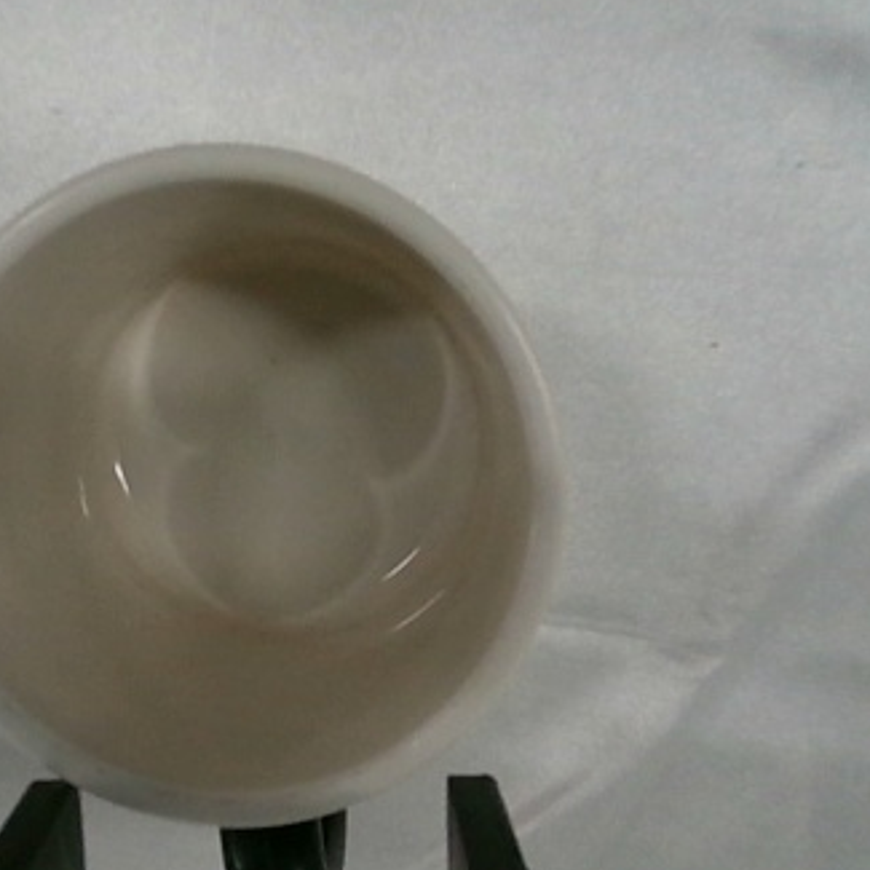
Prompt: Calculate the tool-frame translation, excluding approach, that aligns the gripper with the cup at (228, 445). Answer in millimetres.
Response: The gripper should go 10mm to the left and 53mm up.

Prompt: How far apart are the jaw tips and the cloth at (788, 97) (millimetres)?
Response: Approximately 175mm.

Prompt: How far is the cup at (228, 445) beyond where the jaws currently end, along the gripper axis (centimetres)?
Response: That'd be 5.4cm.

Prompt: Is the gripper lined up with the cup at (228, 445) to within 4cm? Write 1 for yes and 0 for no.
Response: 0

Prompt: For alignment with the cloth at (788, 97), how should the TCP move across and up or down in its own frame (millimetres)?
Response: It's 105mm to the right and 125mm up.

